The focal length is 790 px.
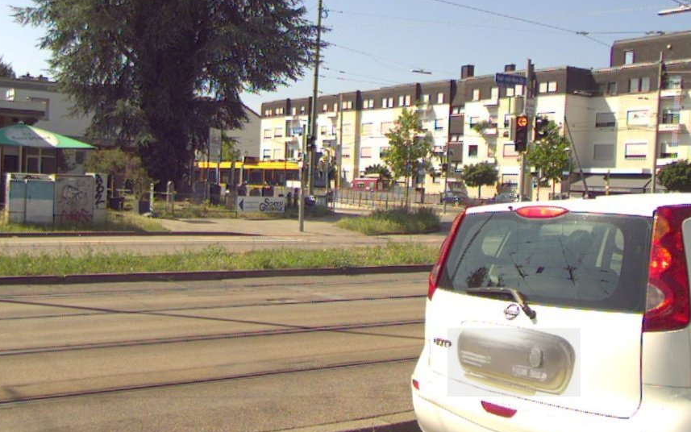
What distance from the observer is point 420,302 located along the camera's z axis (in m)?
4.36

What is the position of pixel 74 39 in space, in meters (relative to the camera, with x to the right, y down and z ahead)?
(-13.67, -8.57, 38.38)

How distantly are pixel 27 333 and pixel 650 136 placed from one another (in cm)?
6404

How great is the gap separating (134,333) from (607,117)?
246 feet

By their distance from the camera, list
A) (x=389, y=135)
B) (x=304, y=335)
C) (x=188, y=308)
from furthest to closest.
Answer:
1. (x=389, y=135)
2. (x=188, y=308)
3. (x=304, y=335)

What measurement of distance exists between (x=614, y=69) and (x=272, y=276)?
68016 mm

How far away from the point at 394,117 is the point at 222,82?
45165 mm

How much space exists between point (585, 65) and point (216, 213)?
190ft

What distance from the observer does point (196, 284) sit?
35.6 feet

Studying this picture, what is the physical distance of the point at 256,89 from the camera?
38.3 m

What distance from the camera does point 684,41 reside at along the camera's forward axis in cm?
7352

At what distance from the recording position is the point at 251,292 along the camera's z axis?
34.0 ft

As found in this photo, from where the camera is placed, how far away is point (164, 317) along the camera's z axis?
8160 millimetres

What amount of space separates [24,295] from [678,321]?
7.60 meters

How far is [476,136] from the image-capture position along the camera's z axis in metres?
82.6

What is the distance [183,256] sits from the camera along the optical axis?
12.6m

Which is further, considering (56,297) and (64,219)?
(64,219)

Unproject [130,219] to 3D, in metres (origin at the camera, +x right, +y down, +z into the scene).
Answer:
(-6.38, 0.12, 22.80)

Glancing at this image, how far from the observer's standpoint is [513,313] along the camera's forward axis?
382 cm

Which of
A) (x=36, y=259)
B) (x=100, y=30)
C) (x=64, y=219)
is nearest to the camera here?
(x=36, y=259)

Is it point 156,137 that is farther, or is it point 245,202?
point 156,137

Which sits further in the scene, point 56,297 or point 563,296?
point 56,297

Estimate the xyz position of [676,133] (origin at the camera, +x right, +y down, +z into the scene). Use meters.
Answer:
(27.05, -6.64, 71.03)
